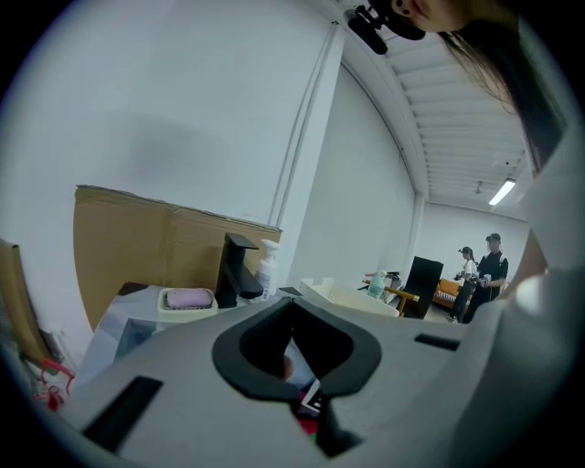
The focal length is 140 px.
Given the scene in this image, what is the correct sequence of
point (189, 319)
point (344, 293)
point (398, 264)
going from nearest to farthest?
point (189, 319)
point (344, 293)
point (398, 264)

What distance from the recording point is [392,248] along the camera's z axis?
198.5 cm

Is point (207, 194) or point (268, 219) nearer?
point (207, 194)

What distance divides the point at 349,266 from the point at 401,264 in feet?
8.845

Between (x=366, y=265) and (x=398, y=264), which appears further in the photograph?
(x=398, y=264)

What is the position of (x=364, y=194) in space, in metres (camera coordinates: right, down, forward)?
(0.656, -0.335, 1.138)

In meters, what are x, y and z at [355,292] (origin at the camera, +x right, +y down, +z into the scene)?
(0.299, 0.292, 0.584)

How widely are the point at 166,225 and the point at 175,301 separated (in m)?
0.179

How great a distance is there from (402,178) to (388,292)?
188.1cm

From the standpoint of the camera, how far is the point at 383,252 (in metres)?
1.727

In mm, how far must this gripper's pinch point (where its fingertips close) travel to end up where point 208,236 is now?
313

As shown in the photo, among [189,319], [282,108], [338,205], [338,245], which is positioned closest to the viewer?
[189,319]

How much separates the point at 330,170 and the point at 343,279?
0.945m

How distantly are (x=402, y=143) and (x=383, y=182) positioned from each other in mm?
1079

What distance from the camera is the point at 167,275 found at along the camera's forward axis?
273mm

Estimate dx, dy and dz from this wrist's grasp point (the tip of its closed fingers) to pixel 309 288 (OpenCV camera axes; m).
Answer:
(0.059, 0.163, 0.384)

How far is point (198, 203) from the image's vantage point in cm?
32.2

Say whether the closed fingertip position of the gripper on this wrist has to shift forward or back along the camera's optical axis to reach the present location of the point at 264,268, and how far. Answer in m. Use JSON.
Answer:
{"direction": "forward", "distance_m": 0.196}

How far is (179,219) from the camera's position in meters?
0.280

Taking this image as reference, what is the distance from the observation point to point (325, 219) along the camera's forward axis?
2.924 ft

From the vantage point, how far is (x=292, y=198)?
0.461 m

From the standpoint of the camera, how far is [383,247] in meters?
1.688

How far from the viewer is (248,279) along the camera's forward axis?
0.743 feet

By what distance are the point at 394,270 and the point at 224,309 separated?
10.464 feet

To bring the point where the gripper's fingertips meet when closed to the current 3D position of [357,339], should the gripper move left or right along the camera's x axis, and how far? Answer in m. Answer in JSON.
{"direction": "right", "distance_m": 0.023}

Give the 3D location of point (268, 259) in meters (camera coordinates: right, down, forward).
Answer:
(-0.055, 0.066, 0.317)

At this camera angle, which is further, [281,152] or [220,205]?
[281,152]
